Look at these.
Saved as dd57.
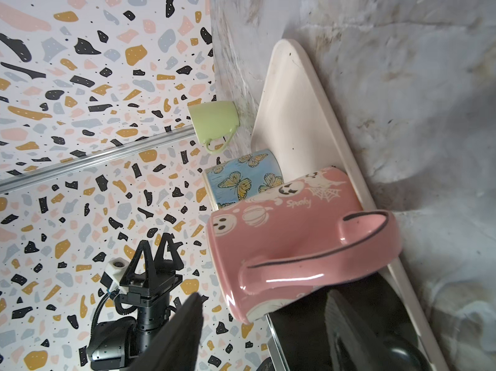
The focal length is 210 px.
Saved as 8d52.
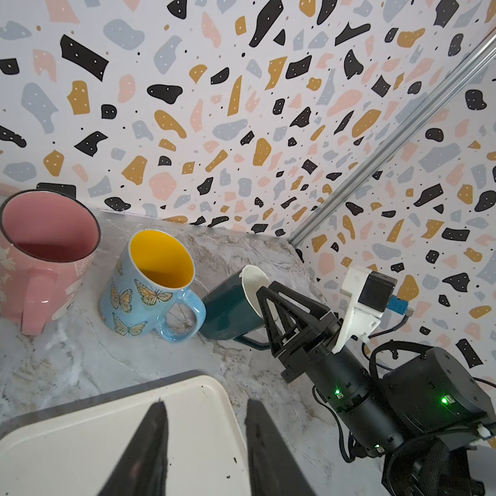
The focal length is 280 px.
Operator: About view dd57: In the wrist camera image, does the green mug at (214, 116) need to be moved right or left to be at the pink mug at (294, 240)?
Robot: Right.
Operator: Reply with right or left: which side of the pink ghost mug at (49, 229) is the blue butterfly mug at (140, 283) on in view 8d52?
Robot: Right.
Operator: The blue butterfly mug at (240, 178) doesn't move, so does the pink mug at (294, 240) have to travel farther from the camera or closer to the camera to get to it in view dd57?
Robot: Farther.
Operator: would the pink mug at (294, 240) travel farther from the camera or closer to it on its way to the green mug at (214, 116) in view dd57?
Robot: Farther.
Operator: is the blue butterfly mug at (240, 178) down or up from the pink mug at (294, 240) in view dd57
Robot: Up.
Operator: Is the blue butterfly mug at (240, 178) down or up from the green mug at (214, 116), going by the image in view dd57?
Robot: Down.
